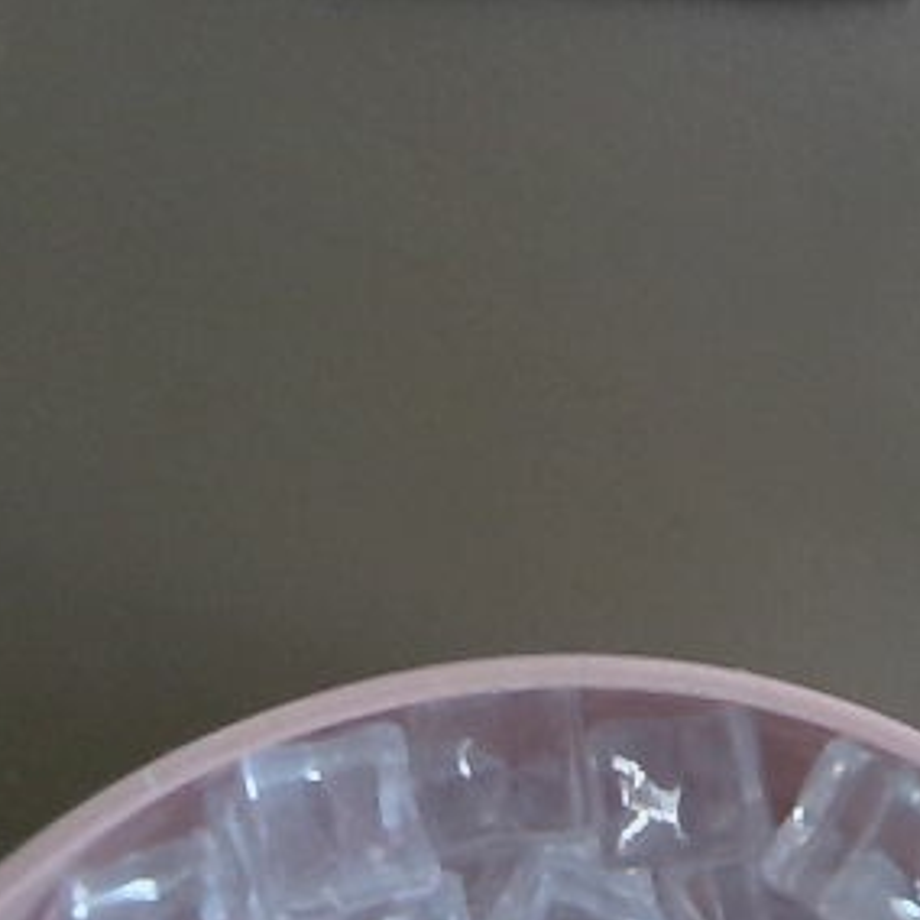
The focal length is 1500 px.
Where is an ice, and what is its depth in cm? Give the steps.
Pixel: (675, 775)
Endpoints: (601, 800), (758, 777)
Apparent size = √((758 − 601)² + (800 − 777)²) = 159 px
True size ≈ 2.2 cm
Depth = focal length × true size ÷ apparent size = 1500 × 2.2 ÷ 159 = 20.8 cm
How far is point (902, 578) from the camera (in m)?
0.281
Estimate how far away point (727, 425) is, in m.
0.278
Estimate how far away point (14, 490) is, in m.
0.264
